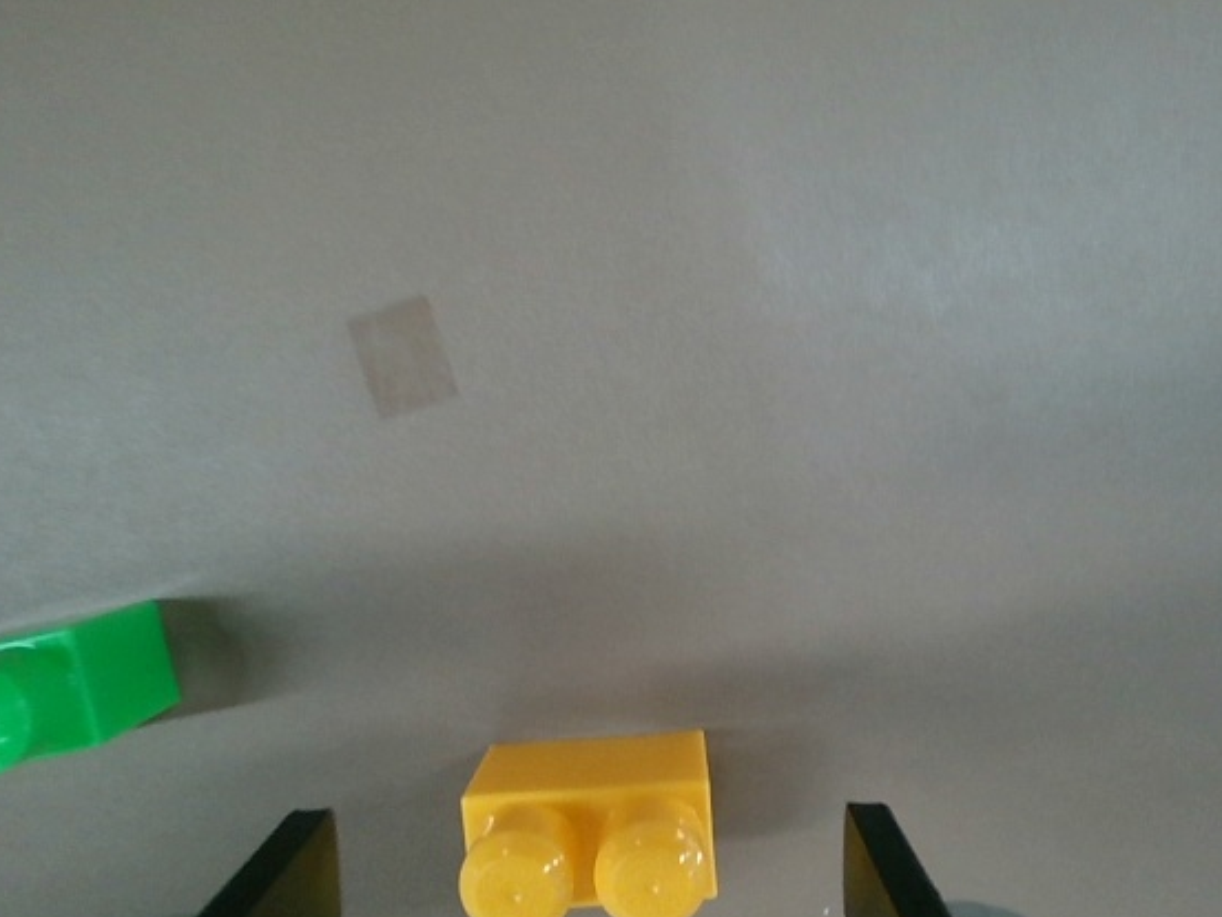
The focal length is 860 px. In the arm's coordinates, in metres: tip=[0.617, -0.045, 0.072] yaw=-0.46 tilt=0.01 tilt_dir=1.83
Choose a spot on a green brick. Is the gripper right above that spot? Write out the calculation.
Green brick: at (49, 689)
Spot straight below the gripper: (616, 694)
Offset right in the picture ≈ -0.132 m
Offset up in the picture ≈ 0.017 m
Picture right, in the arm's axes = (cos(yaw), sin(yaw)) = (cos(-0.46), sin(-0.46)) = (0.896, -0.444)
Picture up, in the arm's axes = (-sin(yaw), cos(yaw)) = (0.444, 0.896)
Move = offset right * picture right + offset up * picture up = -0.132 * (0.896, -0.444) + 0.017 * (0.444, 0.896) = (-0.111, 0.074) m
Target = tip + move = (0.617, -0.045) + (-0.111, 0.074) = (0.506, 0.029) m
Length of the move = sqrt((-0.111)^2 + 0.074^2) = 0.133 m
Lined up (within 0.02 m)? 0.133 >= 0.02, so no
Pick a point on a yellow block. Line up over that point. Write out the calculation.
Yellow block: at (589, 840)
Spot straight below the gripper: (616, 694)
Offset right in the picture ≈ -0.005 m
Offset up in the picture ≈ -0.027 m
Picture right, in the arm's axes = (cos(yaw), sin(yaw)) = (cos(-0.46), sin(-0.46)) = (0.896, -0.444)
Picture up, in the arm's axes = (-sin(yaw), cos(yaw)) = (0.444, 0.896)
Move = offset right * picture right + offset up * picture up = -0.005 * (0.896, -0.444) + (-0.027) * (0.444, 0.896) = (-0.016, -0.022) m
Target = tip + move = (0.617, -0.045) + (-0.016, -0.022) = (0.601, -0.067) m
Length of the move = sqrt((-0.016)^2 + (-0.022)^2) = 0.027 m
Lined up already (within 0.02 m)? 0.027 >= 0.02, so no
